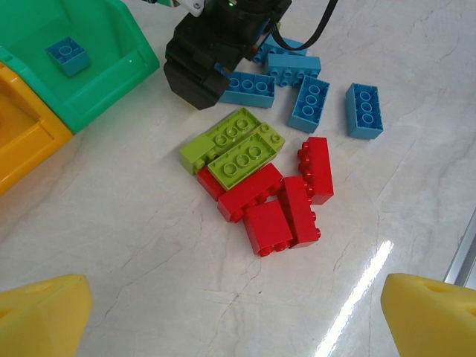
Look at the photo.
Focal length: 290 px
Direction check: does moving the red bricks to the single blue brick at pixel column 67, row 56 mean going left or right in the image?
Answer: left
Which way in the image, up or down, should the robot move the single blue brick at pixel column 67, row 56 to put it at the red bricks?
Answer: down
